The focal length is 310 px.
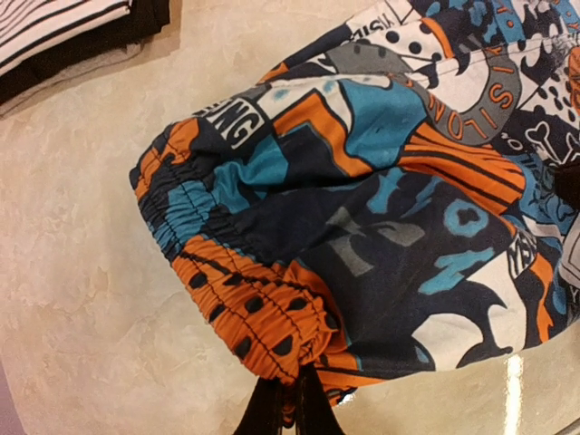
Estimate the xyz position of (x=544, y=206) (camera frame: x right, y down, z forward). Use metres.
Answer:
(0.174, -0.005, 0.160)

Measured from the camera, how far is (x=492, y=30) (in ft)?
0.616

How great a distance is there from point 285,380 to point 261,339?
0.046 feet

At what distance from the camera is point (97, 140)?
0.223 metres

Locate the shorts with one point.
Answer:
(362, 227)

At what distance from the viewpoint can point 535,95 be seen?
17.9 centimetres

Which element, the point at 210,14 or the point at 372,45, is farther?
the point at 210,14

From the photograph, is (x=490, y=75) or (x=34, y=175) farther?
(x=34, y=175)

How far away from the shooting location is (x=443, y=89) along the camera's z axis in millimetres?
186

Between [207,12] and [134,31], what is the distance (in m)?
0.073

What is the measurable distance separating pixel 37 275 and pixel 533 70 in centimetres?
46.5

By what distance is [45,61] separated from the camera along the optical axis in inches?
7.55

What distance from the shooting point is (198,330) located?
7.90 inches

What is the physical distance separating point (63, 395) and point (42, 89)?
1.001 feet

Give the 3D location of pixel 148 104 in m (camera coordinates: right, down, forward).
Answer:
(-0.114, -0.088, 0.224)

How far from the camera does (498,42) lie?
18.9cm

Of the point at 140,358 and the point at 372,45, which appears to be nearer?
the point at 372,45

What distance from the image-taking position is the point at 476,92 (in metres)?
0.188
